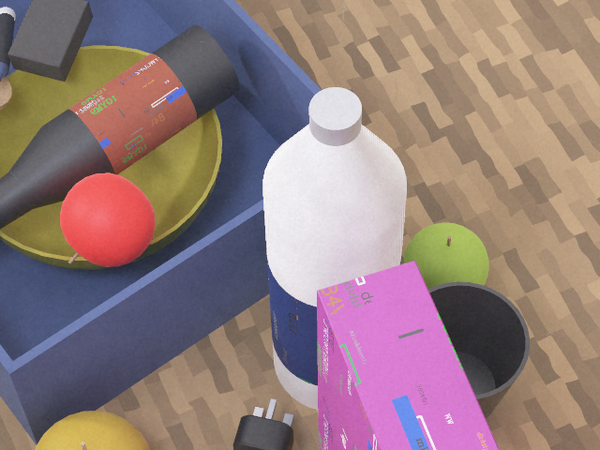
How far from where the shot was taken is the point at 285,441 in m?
1.069

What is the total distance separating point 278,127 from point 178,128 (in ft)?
0.342

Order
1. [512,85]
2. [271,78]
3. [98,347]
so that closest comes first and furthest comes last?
[98,347]
[271,78]
[512,85]

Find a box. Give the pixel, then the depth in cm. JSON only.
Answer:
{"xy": [51, 37], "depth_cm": 118.6}

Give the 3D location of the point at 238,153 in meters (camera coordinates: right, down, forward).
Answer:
(-0.049, -0.057, 1.233)

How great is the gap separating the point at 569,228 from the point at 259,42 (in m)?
0.279

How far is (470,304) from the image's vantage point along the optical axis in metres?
1.095

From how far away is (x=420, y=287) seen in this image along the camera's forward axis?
2.765 feet

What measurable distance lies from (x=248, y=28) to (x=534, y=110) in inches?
10.07

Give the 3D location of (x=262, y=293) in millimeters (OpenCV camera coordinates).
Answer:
(-28, 52, 1162)

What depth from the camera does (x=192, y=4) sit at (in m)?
1.226

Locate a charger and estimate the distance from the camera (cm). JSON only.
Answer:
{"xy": [264, 431], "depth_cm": 106.9}

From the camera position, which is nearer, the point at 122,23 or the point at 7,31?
the point at 7,31

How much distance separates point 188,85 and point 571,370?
34.9 cm

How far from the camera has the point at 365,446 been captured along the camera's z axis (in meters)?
0.839

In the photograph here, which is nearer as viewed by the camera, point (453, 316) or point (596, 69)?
point (453, 316)

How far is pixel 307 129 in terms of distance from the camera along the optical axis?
35.44 inches

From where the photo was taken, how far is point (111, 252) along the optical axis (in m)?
1.066

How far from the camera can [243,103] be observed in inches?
49.40
